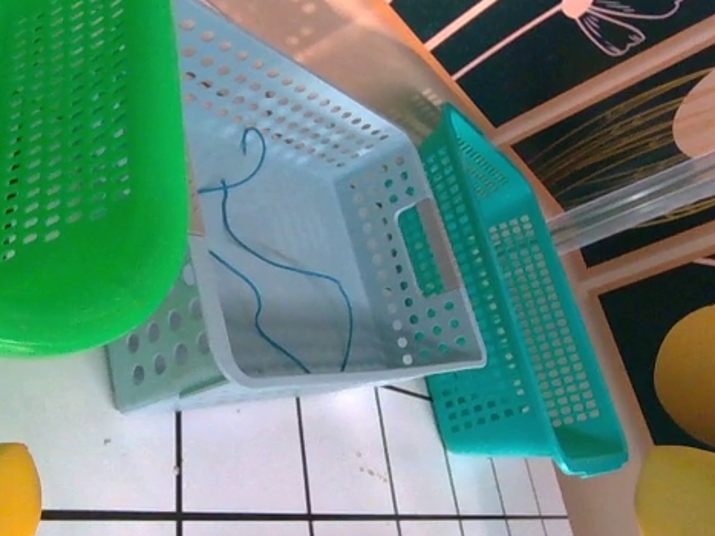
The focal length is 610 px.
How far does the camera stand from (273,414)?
371 mm

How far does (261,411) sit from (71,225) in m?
0.178

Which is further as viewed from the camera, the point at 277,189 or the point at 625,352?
the point at 625,352

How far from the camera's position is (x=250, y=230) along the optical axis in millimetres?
415

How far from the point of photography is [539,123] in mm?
705

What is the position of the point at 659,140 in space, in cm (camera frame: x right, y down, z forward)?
(37.7, -16.1, 77.1)

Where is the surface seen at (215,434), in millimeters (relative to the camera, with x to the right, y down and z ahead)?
(-77, 90, 325)

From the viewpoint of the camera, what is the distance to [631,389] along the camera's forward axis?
812mm

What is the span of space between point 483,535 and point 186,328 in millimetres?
400

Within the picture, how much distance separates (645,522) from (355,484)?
1.110 ft

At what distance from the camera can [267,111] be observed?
1.379ft

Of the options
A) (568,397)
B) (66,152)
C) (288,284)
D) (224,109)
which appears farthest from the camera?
(568,397)

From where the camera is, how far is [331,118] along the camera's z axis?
457 millimetres

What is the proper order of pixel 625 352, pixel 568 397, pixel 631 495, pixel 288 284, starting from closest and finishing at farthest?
pixel 288 284, pixel 568 397, pixel 631 495, pixel 625 352

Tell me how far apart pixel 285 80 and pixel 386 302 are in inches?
8.04

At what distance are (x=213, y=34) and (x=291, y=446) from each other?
0.248 meters

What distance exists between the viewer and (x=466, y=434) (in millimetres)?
521

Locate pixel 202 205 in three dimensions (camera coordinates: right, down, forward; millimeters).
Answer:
(-99, -40, 381)

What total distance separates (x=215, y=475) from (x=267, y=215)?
19.3cm

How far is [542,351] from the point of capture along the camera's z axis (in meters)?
0.715

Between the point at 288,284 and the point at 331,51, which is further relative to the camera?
the point at 331,51

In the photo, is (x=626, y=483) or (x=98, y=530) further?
(x=626, y=483)

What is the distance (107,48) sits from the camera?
0.256 m
